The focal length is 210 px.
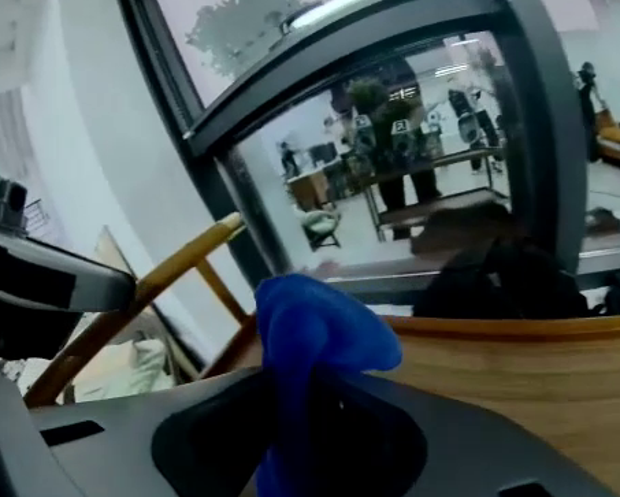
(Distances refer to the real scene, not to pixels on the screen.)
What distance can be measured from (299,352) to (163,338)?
27.83 inches

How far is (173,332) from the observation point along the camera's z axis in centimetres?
79.9

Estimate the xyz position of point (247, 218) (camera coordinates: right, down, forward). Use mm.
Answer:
(-241, -119, 771)

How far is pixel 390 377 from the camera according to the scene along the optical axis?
0.458 ft

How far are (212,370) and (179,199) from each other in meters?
0.55

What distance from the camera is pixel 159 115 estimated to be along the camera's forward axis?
0.51m

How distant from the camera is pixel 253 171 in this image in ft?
2.71

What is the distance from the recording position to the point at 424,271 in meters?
0.57

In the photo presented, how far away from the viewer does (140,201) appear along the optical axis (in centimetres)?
46.3

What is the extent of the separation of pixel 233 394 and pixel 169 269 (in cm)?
18.5

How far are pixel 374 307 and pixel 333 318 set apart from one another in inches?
21.76

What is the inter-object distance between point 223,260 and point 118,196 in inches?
15.09

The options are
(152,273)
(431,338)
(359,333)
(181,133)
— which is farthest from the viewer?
(181,133)

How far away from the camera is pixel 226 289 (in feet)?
0.83

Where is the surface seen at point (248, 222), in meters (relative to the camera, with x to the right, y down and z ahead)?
(-0.237, -0.103, 0.775)

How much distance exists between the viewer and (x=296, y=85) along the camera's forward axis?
0.42 m

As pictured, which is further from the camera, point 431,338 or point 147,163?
point 147,163

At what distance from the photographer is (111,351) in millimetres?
516

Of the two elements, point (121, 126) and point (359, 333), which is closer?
point (359, 333)

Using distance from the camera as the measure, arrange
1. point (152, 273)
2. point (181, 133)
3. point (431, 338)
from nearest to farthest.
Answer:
1. point (431, 338)
2. point (152, 273)
3. point (181, 133)

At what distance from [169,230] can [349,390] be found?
63.8 centimetres

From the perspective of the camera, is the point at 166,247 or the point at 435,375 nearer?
the point at 435,375

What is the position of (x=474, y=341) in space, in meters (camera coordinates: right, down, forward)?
(0.130, 0.070, 0.130)
